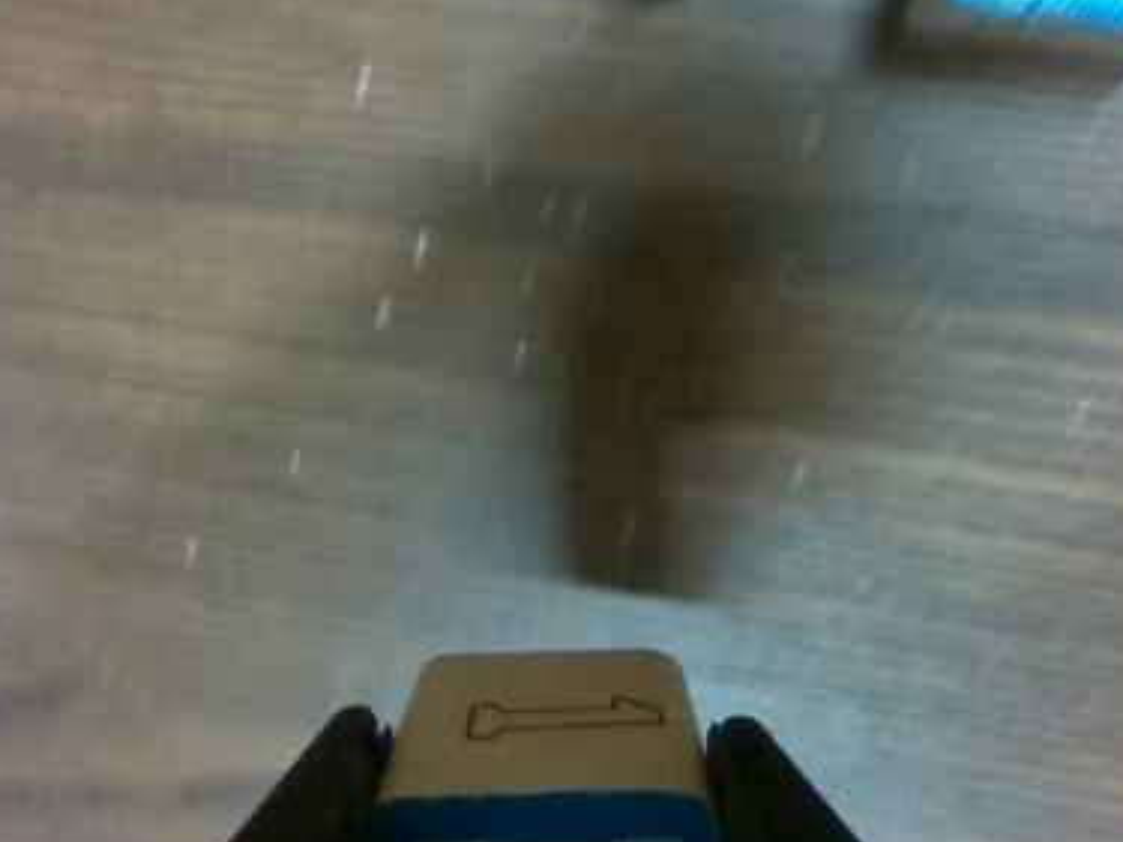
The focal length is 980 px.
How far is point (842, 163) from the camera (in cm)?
12.3
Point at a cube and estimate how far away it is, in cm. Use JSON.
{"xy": [543, 807], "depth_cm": 7.4}
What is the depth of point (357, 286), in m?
0.137
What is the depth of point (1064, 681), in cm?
13.3
